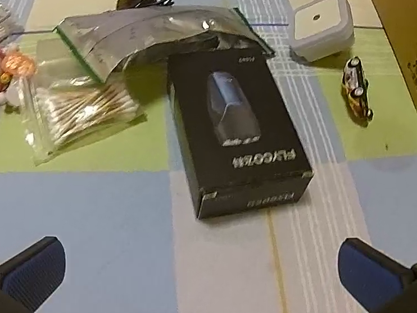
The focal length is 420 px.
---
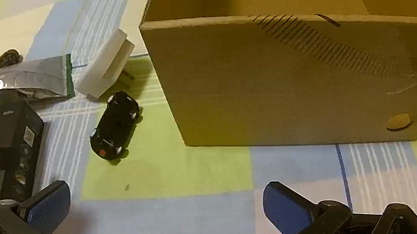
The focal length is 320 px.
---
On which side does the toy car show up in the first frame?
right
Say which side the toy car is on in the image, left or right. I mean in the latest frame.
left
